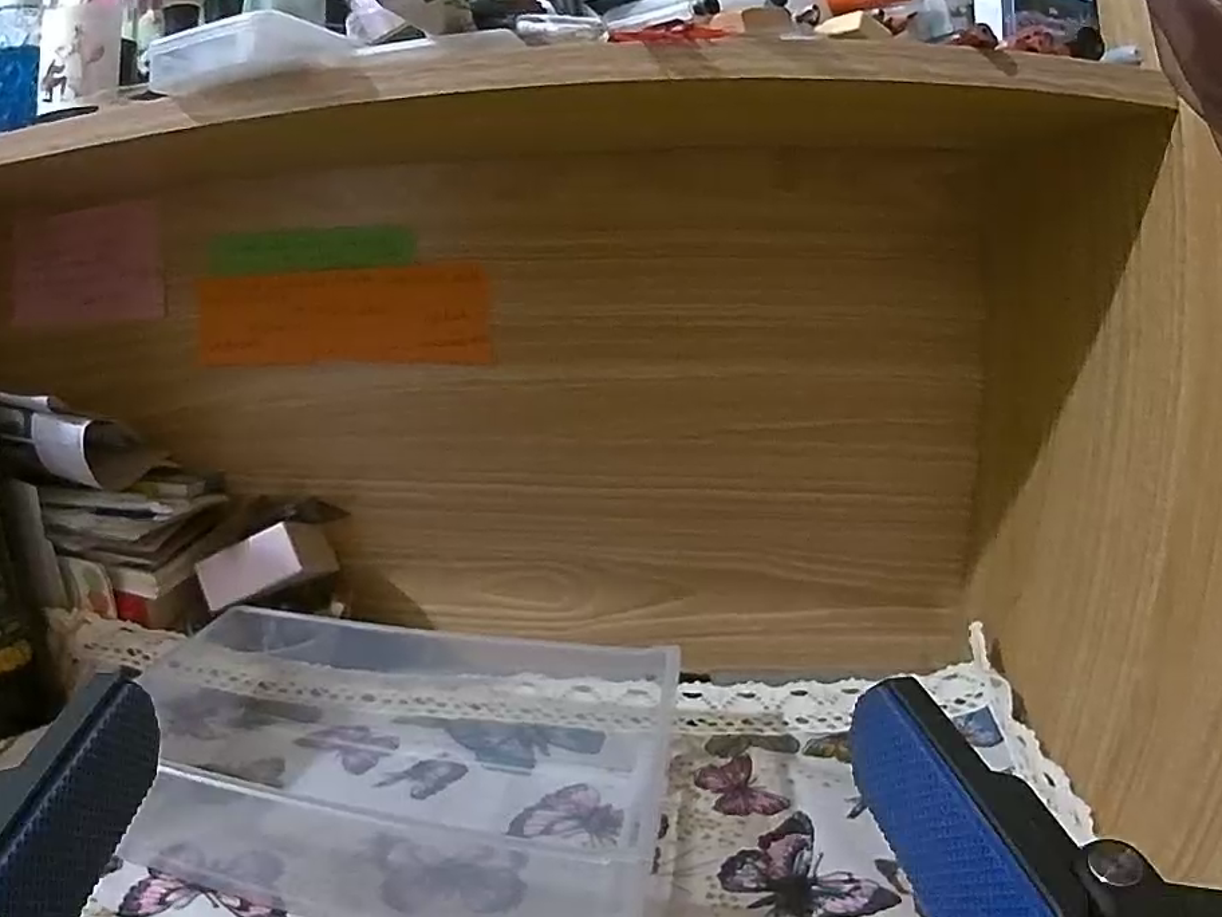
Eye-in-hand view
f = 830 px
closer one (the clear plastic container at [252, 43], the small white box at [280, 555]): The clear plastic container.
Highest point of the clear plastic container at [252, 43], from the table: 362 mm.
